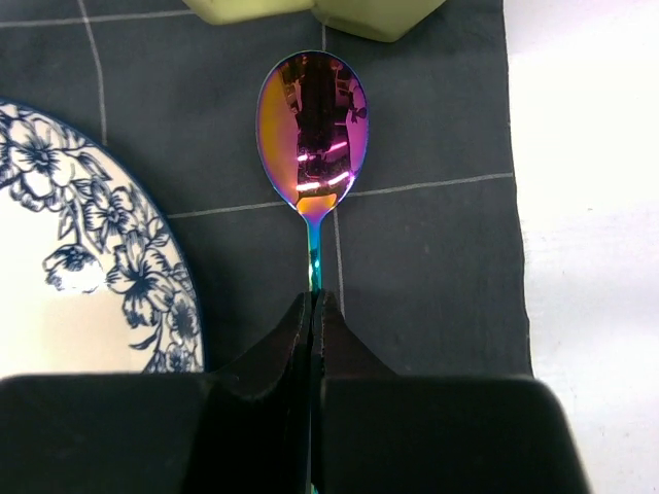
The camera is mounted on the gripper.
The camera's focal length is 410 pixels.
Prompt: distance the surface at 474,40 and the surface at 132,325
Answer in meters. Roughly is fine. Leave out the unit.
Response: 0.18

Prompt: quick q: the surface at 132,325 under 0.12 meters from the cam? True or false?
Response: False

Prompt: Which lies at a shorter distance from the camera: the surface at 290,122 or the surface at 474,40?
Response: surface at 290,122

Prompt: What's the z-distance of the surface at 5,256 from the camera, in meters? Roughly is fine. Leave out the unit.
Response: 0.17

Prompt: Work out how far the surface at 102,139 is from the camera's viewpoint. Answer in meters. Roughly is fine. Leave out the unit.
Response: 0.17

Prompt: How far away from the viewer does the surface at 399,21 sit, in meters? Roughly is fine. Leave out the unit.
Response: 0.15

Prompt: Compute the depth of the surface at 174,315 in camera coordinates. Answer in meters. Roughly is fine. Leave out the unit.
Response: 0.16

